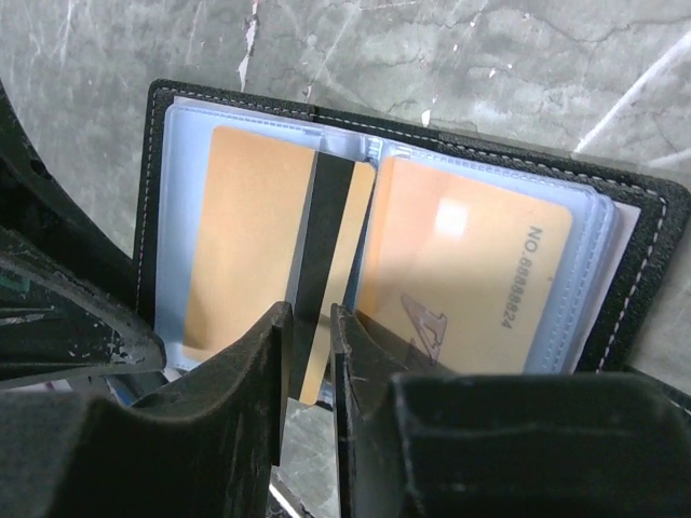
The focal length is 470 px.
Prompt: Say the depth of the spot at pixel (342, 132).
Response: 13.6 centimeters.

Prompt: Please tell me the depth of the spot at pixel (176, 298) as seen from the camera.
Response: 16.5 centimeters.

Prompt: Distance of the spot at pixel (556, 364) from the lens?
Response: 11.0 centimeters.

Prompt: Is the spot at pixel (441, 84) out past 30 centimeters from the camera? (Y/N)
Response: N.

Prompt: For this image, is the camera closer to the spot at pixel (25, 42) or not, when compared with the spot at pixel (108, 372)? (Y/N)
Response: N.

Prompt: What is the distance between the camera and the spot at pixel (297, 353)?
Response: 15.7 centimeters.

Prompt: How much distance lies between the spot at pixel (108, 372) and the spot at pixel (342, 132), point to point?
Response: 11.2 centimeters.

